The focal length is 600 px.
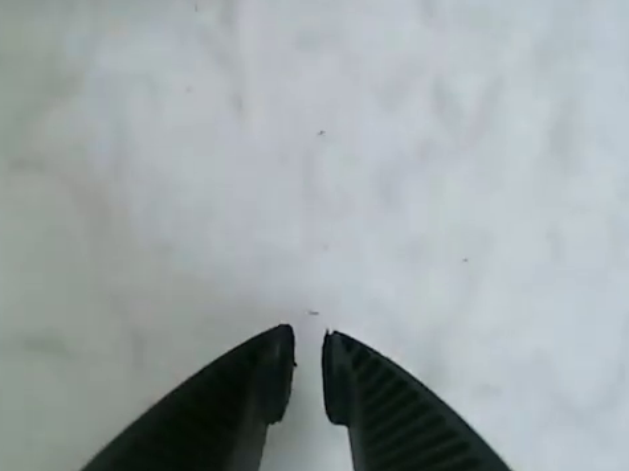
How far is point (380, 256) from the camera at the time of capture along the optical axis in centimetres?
15.0

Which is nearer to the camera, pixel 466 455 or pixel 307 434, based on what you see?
pixel 466 455

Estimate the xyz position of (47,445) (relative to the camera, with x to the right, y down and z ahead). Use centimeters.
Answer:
(-6.4, 5.0, 14.4)

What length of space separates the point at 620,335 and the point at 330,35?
0.112 meters

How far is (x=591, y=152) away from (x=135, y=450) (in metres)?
0.137

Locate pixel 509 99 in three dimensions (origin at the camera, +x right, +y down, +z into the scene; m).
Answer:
(0.053, -0.037, 0.162)

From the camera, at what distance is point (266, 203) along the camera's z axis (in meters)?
0.153

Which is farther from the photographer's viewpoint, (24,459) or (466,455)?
(24,459)

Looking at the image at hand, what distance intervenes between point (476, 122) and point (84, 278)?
4.23 inches

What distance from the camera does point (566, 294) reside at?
159mm

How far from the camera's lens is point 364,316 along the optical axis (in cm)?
15.4

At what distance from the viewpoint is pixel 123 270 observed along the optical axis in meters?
0.149

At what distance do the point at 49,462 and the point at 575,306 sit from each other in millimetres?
139

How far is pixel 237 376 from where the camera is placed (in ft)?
0.378

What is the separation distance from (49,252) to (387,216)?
3.31 inches

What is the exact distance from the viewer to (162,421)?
0.100 meters

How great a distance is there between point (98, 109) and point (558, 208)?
123 millimetres

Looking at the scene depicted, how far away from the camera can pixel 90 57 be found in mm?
156

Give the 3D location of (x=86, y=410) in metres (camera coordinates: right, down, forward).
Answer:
(-0.055, 0.043, 0.145)

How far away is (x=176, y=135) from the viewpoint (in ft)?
0.493

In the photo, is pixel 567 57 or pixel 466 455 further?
pixel 567 57
